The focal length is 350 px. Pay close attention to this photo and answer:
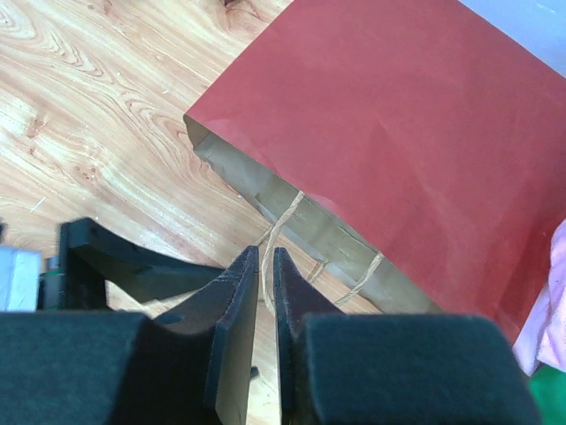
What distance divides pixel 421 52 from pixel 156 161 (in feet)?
1.008

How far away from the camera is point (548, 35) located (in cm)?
40.1

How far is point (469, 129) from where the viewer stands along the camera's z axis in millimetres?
289

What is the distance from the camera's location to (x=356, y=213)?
0.250 metres

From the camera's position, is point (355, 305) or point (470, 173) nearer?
point (470, 173)

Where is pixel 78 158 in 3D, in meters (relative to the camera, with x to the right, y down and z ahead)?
(-0.244, -0.062, 0.411)

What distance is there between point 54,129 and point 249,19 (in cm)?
28.4

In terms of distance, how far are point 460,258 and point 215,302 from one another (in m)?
0.226

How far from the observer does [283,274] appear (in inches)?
4.30

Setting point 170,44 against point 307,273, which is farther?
point 170,44

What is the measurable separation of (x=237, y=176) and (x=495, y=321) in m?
0.292

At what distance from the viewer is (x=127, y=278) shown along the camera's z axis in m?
0.235

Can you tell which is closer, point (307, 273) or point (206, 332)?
point (206, 332)

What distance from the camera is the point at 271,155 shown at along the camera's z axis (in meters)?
0.281

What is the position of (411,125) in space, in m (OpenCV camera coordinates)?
(0.111, -0.072, 0.289)

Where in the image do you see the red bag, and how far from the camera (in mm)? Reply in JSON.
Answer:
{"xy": [397, 133], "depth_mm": 285}

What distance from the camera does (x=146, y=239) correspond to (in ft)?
1.308

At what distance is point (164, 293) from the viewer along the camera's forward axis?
0.264 meters
